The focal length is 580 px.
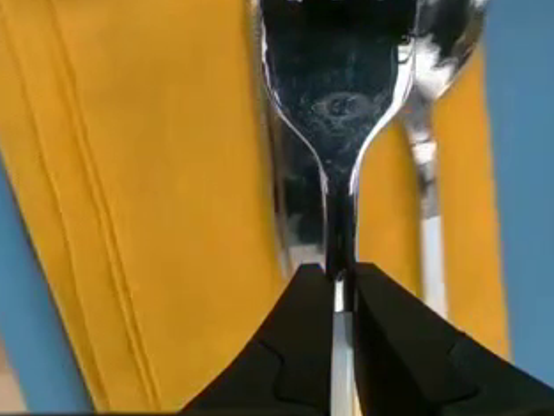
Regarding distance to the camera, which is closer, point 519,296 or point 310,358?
point 310,358

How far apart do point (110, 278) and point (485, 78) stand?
0.125 m

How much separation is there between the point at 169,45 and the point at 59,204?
0.046 m

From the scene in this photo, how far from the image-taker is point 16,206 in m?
0.135

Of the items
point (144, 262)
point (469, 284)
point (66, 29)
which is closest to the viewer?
point (66, 29)

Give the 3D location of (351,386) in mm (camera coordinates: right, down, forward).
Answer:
(13, 30, 98)

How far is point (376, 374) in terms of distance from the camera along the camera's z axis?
81mm

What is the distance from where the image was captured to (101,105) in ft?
0.434

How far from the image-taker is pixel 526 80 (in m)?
0.181

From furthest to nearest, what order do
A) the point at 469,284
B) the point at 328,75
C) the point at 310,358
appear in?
the point at 469,284 → the point at 328,75 → the point at 310,358

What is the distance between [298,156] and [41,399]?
91mm

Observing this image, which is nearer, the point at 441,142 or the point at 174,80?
the point at 174,80

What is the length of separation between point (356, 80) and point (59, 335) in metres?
0.099

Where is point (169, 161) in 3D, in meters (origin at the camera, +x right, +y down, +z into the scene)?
(-0.027, -0.012, 0.144)

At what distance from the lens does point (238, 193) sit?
0.150 metres

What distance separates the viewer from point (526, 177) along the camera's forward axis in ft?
0.626

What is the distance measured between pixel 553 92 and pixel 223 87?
0.112 metres

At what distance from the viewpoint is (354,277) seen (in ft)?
0.327

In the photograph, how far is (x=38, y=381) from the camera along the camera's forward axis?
14.7 cm

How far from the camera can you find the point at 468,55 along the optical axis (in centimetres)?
15.3

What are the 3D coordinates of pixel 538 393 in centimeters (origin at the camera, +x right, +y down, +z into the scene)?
(2.8, 2.0, 6.1)

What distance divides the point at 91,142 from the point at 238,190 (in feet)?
0.127

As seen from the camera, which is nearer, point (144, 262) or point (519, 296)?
point (144, 262)
